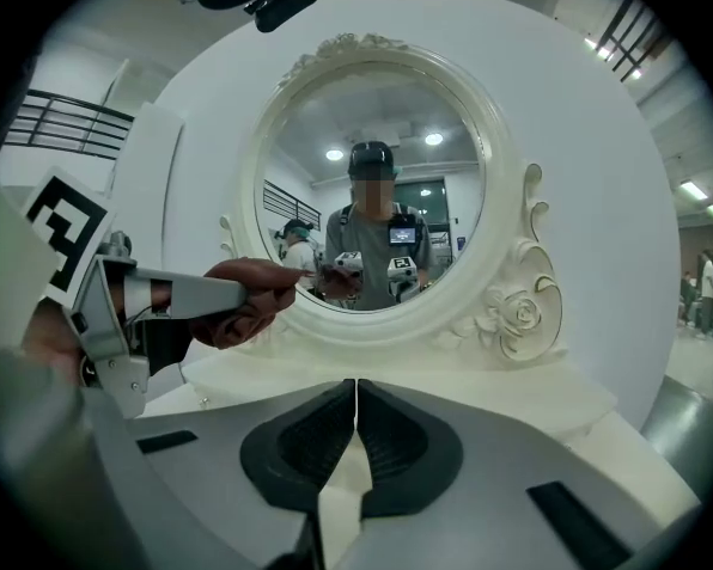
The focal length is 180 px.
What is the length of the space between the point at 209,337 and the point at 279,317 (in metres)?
0.189

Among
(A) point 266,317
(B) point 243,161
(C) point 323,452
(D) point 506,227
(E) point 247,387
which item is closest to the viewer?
(C) point 323,452

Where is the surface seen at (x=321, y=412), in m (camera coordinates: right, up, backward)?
(-0.016, -0.058, -0.071)

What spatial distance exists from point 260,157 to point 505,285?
551 millimetres

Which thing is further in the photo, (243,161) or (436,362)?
(243,161)

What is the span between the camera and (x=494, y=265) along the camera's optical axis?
216 mm

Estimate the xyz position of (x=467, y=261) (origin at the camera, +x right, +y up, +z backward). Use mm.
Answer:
(158, 35, -235)

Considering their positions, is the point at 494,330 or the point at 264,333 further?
the point at 264,333

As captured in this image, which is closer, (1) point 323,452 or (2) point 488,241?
(1) point 323,452

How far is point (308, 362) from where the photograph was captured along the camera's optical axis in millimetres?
321

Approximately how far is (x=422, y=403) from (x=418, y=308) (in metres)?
0.190

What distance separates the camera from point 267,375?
279 millimetres

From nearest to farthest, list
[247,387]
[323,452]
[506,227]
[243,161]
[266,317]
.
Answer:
1. [323,452]
2. [266,317]
3. [506,227]
4. [247,387]
5. [243,161]

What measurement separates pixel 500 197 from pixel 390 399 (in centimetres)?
30.2

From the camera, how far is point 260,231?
13.92 inches

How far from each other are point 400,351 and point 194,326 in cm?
26.7

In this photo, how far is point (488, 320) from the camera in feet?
0.746

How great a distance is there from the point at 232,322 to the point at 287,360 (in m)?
0.224

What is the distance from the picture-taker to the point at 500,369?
0.223 metres

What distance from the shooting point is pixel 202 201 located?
0.443 meters

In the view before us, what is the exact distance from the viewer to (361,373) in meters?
0.283

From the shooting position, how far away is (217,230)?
423 millimetres

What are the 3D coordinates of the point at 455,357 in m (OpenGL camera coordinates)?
(0.152, -0.112, -0.246)
